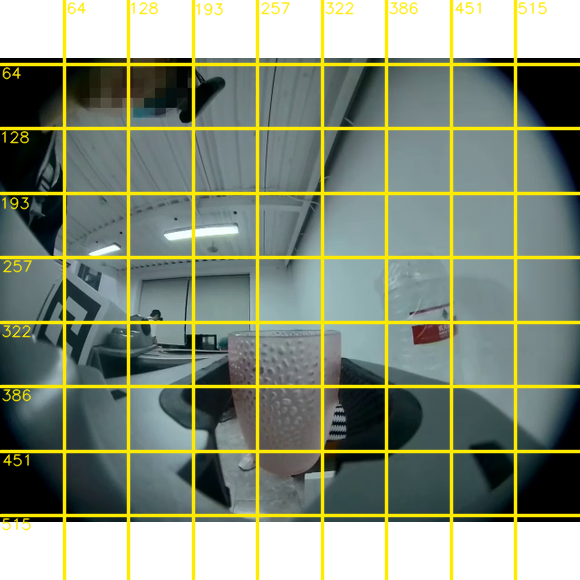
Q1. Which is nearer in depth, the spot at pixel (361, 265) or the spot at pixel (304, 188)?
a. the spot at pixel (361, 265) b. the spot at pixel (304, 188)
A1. a. the spot at pixel (361, 265)

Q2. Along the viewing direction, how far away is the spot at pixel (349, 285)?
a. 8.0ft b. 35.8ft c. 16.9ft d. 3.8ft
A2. d. 3.8ft

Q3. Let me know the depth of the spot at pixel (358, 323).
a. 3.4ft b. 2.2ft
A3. a. 3.4ft

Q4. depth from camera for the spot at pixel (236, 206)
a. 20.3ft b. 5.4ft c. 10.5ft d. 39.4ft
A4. b. 5.4ft

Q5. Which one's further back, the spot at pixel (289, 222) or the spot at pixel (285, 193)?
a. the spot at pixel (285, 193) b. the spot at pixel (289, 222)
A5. b. the spot at pixel (289, 222)

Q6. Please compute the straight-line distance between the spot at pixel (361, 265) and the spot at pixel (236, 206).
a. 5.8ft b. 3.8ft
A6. a. 5.8ft

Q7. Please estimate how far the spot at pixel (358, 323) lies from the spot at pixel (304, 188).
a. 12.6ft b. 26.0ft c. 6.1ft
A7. c. 6.1ft

